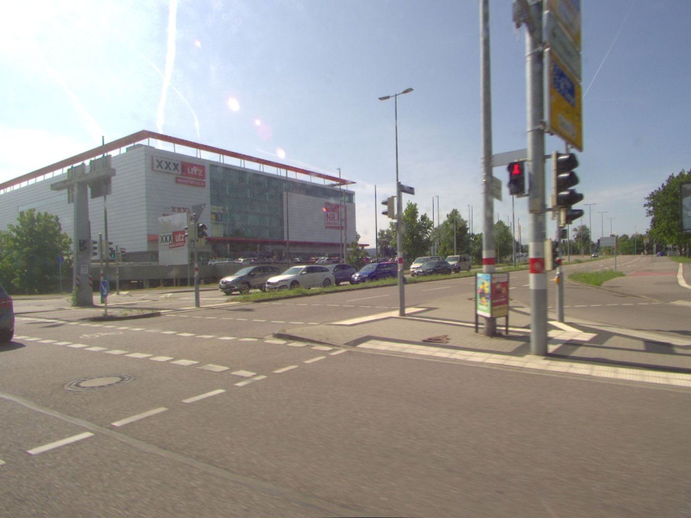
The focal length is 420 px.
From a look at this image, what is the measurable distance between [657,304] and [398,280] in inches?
580

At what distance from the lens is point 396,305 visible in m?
14.5

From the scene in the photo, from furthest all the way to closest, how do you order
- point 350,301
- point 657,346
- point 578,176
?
point 350,301
point 657,346
point 578,176

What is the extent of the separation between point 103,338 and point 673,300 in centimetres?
1853

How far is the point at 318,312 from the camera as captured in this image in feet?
44.3

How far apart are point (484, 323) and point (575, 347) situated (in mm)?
3024

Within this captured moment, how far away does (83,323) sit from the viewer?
1291 centimetres

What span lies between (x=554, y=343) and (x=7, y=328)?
11.0 meters

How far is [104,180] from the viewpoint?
66.8ft

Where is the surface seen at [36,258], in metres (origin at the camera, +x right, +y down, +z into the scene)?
(-28.91, 0.01, 41.51)

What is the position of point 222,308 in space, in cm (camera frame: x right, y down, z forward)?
(-451, 176, 1586)

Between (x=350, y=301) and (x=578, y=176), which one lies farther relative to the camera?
(x=350, y=301)

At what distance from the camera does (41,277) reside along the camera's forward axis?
41290mm

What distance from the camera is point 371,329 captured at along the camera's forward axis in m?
9.46

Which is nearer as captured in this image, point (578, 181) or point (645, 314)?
point (578, 181)

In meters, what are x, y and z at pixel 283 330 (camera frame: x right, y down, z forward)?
(-1.29, 1.47, 9.00)

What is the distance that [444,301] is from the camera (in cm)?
1474

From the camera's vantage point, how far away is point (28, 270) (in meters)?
41.9

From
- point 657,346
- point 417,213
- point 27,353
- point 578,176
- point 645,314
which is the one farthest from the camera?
point 417,213

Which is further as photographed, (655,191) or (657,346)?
(655,191)

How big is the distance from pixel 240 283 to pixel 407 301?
11.8m

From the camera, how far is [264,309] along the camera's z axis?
14882 millimetres

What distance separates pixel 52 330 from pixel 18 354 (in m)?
3.79
